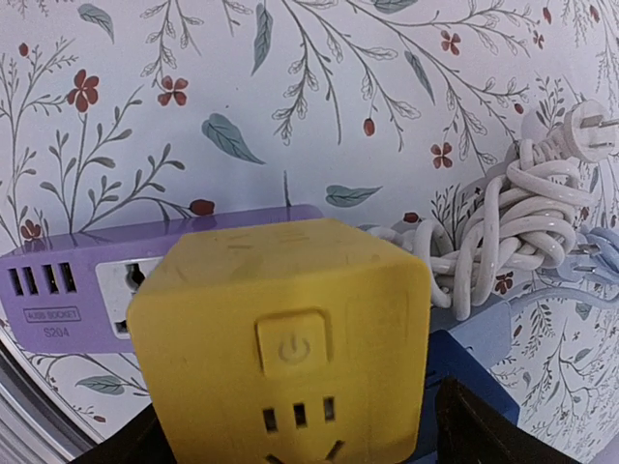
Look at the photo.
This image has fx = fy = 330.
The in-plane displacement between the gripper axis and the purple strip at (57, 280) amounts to 105mm to the left and 23mm up.
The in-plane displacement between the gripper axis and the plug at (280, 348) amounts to 7mm to the left and 42mm up.
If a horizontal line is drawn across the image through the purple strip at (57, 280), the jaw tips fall below it.
